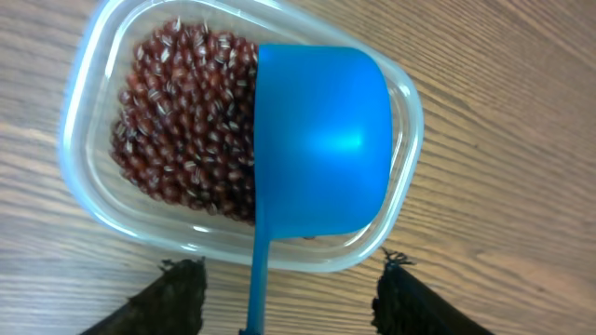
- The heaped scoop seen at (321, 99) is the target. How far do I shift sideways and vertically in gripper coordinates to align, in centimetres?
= 0.9 right, 4.9 up
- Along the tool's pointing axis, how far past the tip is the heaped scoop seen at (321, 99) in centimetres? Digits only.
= 3.1
